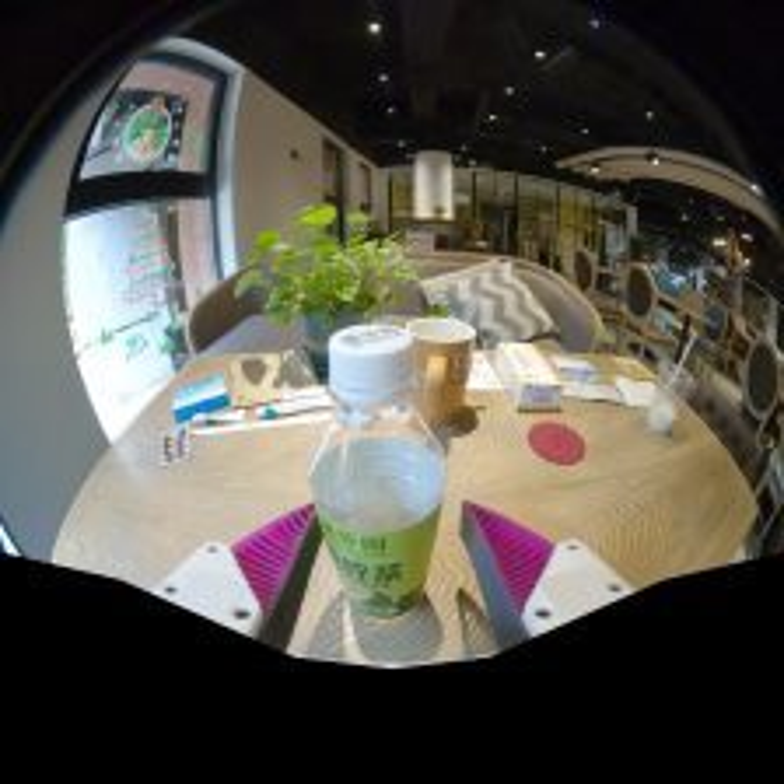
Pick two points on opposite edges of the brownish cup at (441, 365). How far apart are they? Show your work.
Real span ≈ 13.9 cm
Opposite edges: (441, 320), (441, 421)
Apparent span = 421 − 320 = 101 px
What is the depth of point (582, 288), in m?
2.516
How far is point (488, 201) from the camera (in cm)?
515.5
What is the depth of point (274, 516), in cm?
27.7
